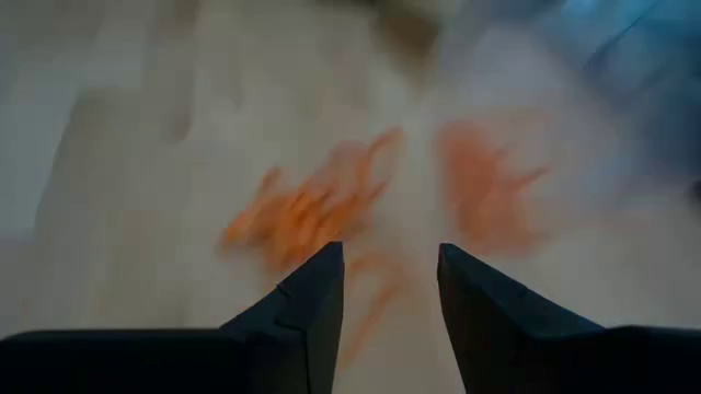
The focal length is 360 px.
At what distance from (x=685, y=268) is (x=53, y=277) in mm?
489

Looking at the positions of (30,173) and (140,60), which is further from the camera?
(140,60)

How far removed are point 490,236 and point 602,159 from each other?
22.1cm

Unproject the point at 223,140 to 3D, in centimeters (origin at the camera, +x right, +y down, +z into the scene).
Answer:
(-10.6, -4.7, 28.9)

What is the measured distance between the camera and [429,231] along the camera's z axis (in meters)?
0.281

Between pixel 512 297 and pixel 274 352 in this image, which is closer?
pixel 274 352

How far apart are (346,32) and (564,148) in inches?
11.56

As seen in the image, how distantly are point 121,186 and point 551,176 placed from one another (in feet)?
1.251

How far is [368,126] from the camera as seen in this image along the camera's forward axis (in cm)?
34.2

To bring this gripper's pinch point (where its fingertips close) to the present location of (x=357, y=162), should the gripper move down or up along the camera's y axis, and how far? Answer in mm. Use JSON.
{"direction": "up", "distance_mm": 49}

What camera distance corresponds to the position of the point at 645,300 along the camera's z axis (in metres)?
0.289

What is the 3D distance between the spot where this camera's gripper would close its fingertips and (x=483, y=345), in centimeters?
4.2

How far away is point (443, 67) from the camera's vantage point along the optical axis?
0.447 metres

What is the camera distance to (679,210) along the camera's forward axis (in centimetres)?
37.7

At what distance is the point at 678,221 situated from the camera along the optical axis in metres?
0.365

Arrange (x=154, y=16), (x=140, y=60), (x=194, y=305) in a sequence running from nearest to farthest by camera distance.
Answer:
1. (x=194, y=305)
2. (x=140, y=60)
3. (x=154, y=16)

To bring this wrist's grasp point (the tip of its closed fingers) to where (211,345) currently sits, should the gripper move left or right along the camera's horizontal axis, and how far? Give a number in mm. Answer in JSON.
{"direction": "left", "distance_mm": 25}

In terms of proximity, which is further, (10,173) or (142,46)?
(142,46)

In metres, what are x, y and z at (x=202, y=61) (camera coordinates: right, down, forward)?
(-0.148, -0.133, 0.345)

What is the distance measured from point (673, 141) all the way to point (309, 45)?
48.8cm

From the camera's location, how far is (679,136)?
0.479m

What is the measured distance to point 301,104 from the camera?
13.38 inches

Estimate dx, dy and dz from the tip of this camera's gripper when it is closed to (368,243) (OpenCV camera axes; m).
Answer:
(0.000, 0.015, 0.152)

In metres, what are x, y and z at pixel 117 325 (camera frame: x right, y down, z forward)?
(-0.128, 0.069, 0.191)

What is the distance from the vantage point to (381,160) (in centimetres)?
31.7

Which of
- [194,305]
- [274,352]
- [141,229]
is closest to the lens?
[274,352]

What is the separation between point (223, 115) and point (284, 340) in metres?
0.291
